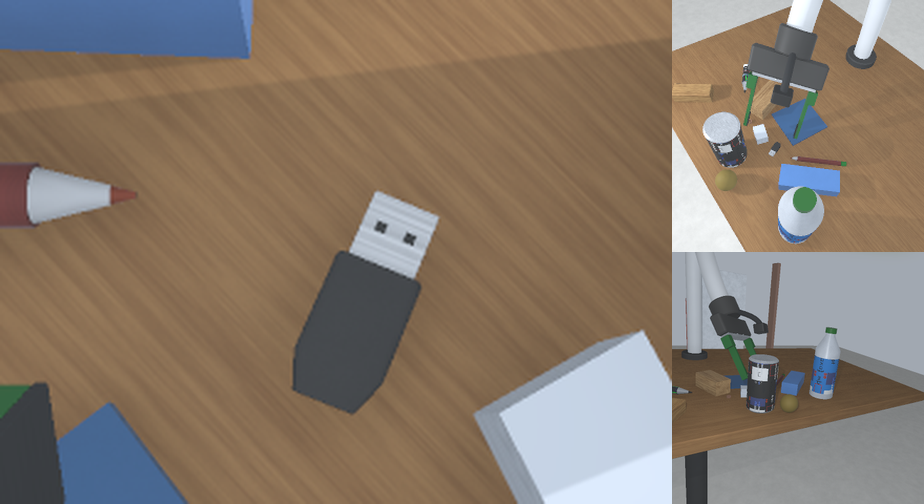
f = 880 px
> Is the block at <616, 485> less than 6 centimetres away from where the picture was taken?
no
> Estimate the distance from the camera to the plug at <362, 305>. Report lengths in centimetres.
14.9
> How far back from the lens is the spot at <486, 323>? Report lengths in centimetres.
15.6
> How far back from the lens is the spot at <217, 82>? Report lengths in centimetres.
16.3
